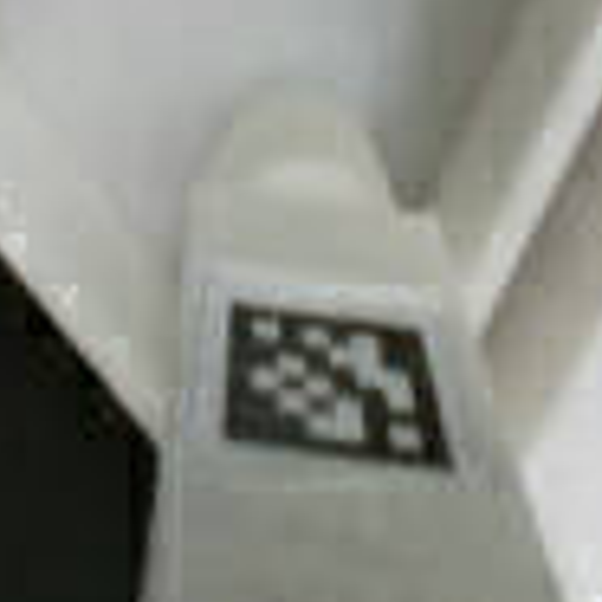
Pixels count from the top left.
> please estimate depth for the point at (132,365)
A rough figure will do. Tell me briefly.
Close to 13 cm.
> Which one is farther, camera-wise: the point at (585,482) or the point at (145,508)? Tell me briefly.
The point at (145,508) is farther.
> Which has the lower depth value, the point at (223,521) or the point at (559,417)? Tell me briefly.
The closer one is the point at (223,521).
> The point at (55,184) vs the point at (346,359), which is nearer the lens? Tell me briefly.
The point at (346,359), I think.
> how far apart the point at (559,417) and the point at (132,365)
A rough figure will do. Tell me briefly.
That's roughly 6 cm.
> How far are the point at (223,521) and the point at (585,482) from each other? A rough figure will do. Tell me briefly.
~7 cm
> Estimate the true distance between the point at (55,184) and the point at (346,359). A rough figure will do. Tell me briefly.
Around 6 cm.
